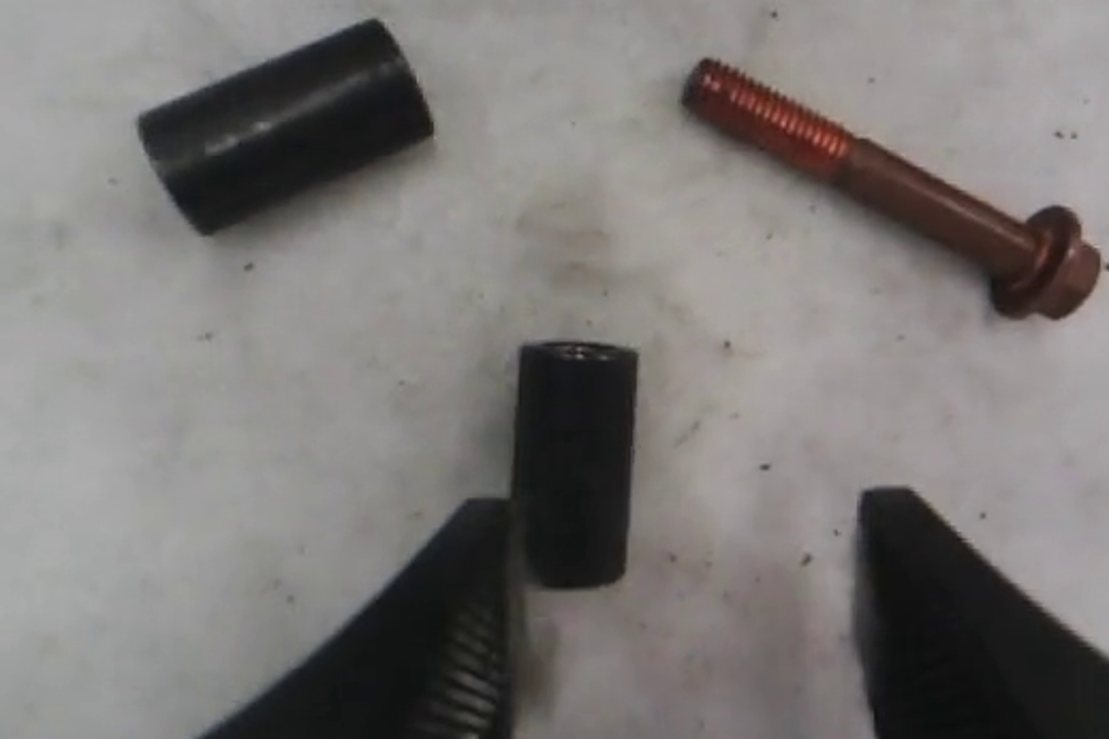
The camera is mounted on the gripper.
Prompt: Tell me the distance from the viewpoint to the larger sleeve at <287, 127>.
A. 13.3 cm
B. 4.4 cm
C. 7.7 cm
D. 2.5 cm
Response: A. 13.3 cm

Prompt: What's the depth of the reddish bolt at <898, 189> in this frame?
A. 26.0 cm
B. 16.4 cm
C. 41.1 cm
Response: B. 16.4 cm

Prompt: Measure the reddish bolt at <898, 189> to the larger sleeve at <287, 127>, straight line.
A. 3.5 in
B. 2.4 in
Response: A. 3.5 in

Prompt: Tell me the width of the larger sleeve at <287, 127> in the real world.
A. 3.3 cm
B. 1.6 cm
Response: B. 1.6 cm

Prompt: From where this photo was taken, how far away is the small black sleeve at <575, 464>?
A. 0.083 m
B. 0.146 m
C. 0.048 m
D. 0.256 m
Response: B. 0.146 m

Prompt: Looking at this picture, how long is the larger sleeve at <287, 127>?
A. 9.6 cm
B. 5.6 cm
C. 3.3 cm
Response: C. 3.3 cm

